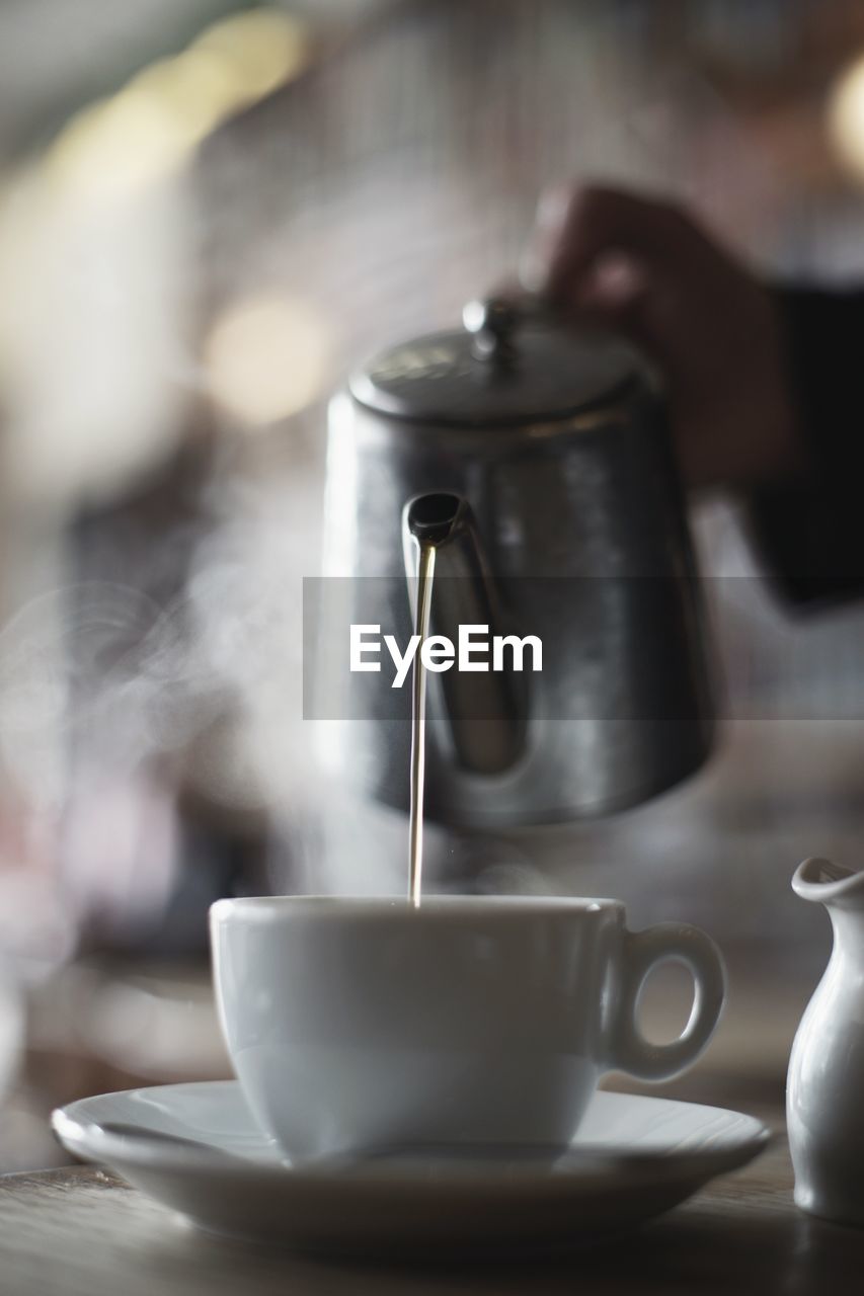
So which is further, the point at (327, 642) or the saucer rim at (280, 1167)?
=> The point at (327, 642)
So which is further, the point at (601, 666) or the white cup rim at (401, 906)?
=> The point at (601, 666)
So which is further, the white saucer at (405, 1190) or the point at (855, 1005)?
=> The point at (855, 1005)
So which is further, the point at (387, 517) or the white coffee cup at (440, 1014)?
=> The point at (387, 517)
